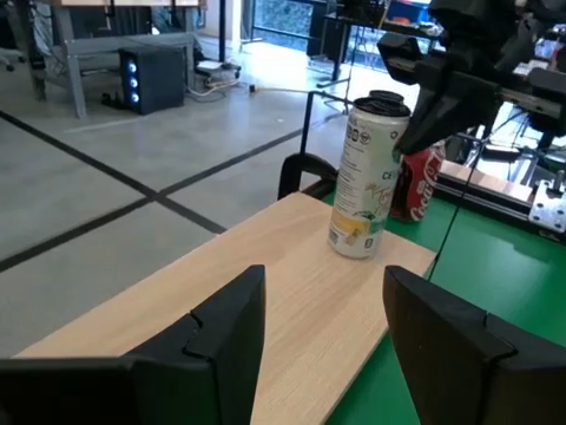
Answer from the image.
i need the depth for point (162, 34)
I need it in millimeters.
3277
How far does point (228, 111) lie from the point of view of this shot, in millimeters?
3394
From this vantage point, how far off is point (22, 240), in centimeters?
166.8
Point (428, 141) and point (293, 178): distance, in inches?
13.4
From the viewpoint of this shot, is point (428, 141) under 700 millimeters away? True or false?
True.
